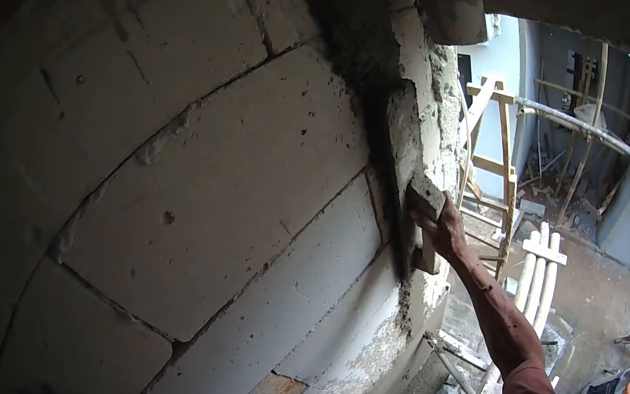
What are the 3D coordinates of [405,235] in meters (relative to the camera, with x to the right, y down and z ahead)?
(0.178, 0.075, 0.498)

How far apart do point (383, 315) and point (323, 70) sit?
64.9 cm

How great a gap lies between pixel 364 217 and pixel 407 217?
8.9 cm

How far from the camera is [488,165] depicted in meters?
1.63

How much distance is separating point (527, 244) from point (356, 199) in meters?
1.61

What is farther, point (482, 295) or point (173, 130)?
point (482, 295)

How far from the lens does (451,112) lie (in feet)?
1.76

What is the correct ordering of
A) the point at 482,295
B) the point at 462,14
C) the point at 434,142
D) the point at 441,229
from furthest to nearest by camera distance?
the point at 434,142 → the point at 441,229 → the point at 482,295 → the point at 462,14

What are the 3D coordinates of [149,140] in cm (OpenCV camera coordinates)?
(-13.8, -4.9, 18.8)

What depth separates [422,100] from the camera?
45.4cm

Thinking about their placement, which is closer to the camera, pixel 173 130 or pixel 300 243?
pixel 173 130

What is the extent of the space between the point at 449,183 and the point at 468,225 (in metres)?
3.24

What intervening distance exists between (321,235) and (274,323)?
0.15 meters

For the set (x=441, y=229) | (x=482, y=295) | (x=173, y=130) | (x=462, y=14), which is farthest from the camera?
(x=441, y=229)

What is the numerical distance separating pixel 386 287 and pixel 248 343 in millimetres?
387

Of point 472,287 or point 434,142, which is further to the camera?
point 434,142

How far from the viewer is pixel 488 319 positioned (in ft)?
1.08

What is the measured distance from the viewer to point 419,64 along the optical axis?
16.24 inches

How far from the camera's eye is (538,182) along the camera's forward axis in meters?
3.70

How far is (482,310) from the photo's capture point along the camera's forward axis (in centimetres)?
34.4

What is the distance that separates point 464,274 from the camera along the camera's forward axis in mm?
387

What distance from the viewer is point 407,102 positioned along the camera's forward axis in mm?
348

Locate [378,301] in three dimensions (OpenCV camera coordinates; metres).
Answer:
(0.156, 0.258, 0.614)
